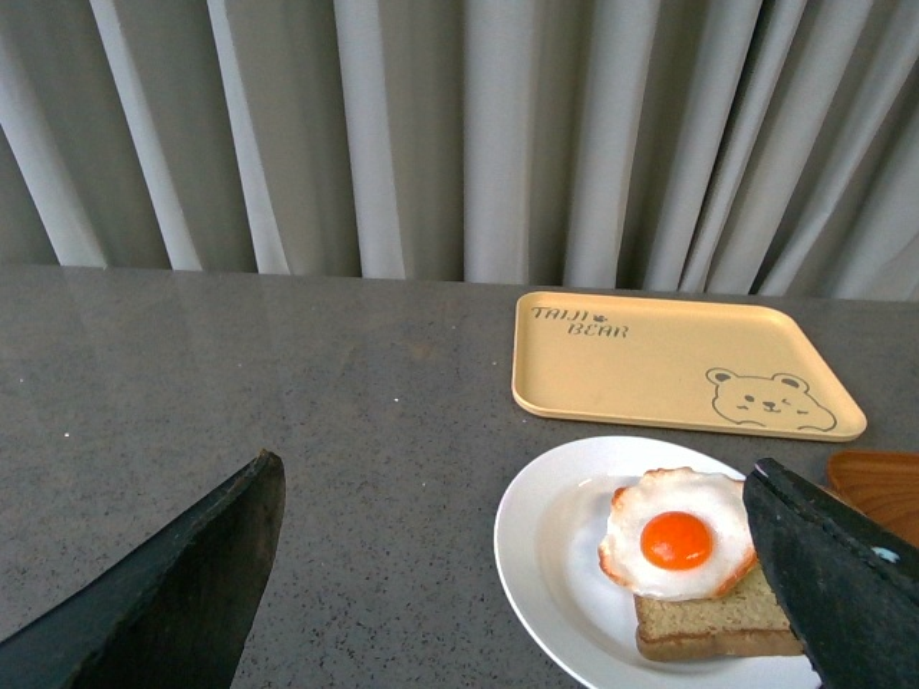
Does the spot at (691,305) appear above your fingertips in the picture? yes
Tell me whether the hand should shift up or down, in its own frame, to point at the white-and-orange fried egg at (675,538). down
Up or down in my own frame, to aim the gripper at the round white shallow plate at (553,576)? down
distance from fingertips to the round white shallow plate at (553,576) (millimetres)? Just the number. 283
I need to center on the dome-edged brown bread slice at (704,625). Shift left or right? right
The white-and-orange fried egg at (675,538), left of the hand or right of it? right
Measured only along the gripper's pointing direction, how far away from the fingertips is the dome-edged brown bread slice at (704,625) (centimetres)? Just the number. 11.6
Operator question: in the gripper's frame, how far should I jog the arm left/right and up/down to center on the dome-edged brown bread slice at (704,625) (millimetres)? right 125 and down 213
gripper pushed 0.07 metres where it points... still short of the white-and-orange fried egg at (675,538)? yes
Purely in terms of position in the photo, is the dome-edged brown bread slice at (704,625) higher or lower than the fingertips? lower
